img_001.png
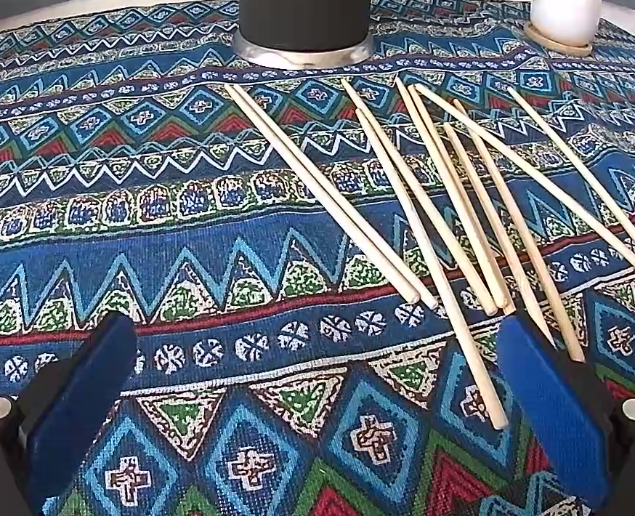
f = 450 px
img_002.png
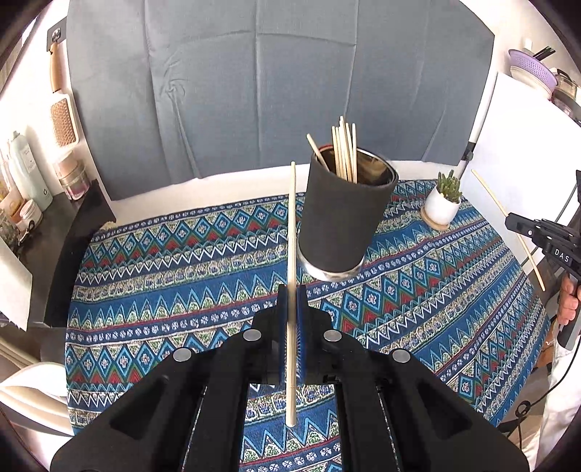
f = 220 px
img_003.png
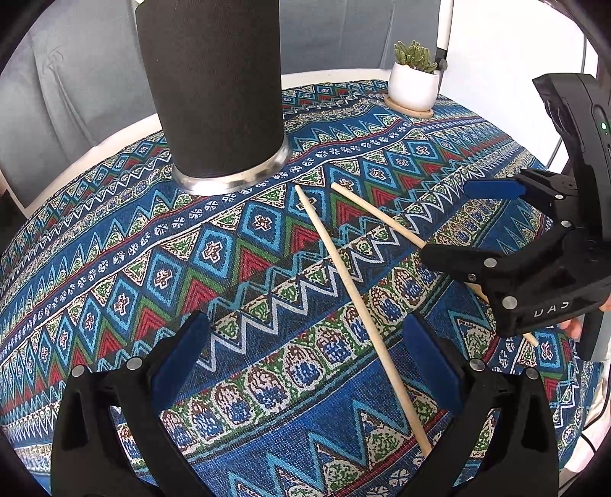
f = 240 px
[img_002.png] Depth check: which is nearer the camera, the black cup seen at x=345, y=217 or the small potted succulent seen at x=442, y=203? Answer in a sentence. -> Comparing how far the black cup seen at x=345, y=217 and the small potted succulent seen at x=442, y=203 are from the camera, the nearer is the black cup.
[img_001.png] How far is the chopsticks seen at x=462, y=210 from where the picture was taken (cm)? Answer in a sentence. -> In camera coordinates, the chopsticks seen at x=462, y=210 have a depth of 19.3 cm.
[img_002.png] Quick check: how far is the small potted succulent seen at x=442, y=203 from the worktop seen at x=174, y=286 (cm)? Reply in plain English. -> Straight-line distance, the small potted succulent seen at x=442, y=203 to the worktop seen at x=174, y=286: 51.8 cm.
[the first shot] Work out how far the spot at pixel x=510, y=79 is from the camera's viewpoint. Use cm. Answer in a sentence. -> The spot at pixel x=510, y=79 lies at roughly 31.4 cm from the camera.
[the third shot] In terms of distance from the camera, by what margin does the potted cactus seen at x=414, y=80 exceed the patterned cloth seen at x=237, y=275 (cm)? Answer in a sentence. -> Relative to the patterned cloth seen at x=237, y=275, the potted cactus seen at x=414, y=80 is further back by 10.9 cm.
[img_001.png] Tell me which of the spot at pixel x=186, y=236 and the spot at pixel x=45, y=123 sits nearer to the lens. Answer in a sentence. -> Of the spot at pixel x=186, y=236 and the spot at pixel x=45, y=123, the shallower in depth is the spot at pixel x=186, y=236.
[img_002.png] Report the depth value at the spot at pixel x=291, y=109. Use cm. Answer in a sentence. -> The depth at the spot at pixel x=291, y=109 is 41.0 cm.
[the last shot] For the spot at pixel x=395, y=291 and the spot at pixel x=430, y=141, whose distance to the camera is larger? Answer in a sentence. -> Ranking the spot at pixel x=395, y=291 and the spot at pixel x=430, y=141 by depth, the farther comes out as the spot at pixel x=430, y=141.
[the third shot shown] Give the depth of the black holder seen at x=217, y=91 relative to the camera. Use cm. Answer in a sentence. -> The image puts the black holder seen at x=217, y=91 at a depth of 11.7 cm.
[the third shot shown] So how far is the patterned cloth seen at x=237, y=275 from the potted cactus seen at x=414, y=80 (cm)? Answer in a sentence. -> The distance from the patterned cloth seen at x=237, y=275 to the potted cactus seen at x=414, y=80 is 33.5 cm.
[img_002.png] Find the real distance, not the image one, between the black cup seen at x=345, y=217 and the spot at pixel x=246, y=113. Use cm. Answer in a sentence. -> Between the black cup seen at x=345, y=217 and the spot at pixel x=246, y=113, the distance is 30.5 cm.
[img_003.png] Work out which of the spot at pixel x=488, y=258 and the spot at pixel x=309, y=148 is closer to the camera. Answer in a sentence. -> Looking at the spot at pixel x=488, y=258 and the spot at pixel x=309, y=148, the camera sits closer to the spot at pixel x=488, y=258.
